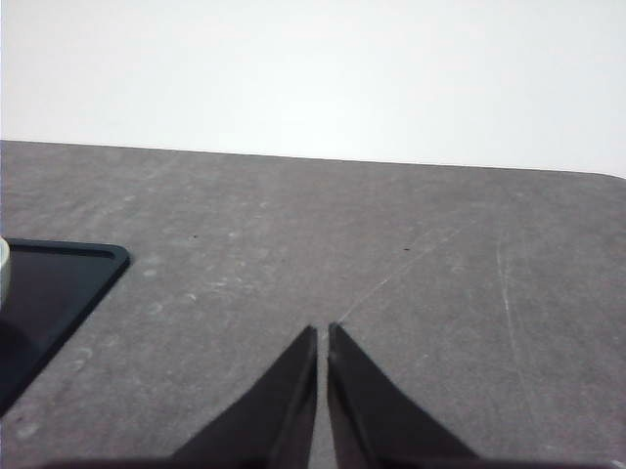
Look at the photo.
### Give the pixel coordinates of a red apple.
The camera can't see the red apple from here.

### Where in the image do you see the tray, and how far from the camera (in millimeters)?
59,283, 378 mm

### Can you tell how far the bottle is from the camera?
I'd need a view that shows the bottle, and this one doesn't.

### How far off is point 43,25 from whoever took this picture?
656 mm.

